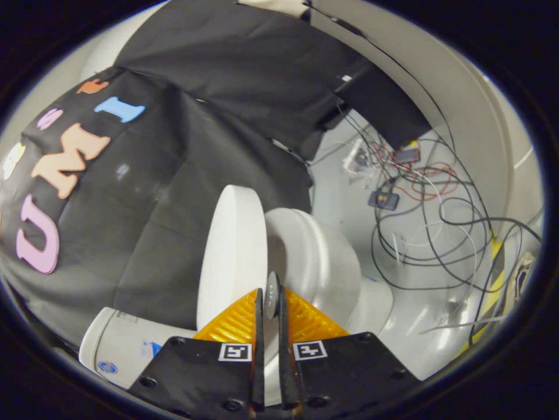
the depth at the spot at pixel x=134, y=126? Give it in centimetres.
Roughly 55.1 centimetres.
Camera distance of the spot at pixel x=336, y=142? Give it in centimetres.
It's roughly 90.8 centimetres from the lens.
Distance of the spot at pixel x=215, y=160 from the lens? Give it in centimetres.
The spot at pixel x=215, y=160 sits about 76.8 centimetres away.
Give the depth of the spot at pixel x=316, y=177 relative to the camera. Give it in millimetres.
The camera is 966 millimetres from the spot at pixel x=316, y=177.
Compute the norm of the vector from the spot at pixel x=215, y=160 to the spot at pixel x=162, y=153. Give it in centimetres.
It's about 23.5 centimetres.
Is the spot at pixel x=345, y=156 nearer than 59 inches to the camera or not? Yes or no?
yes
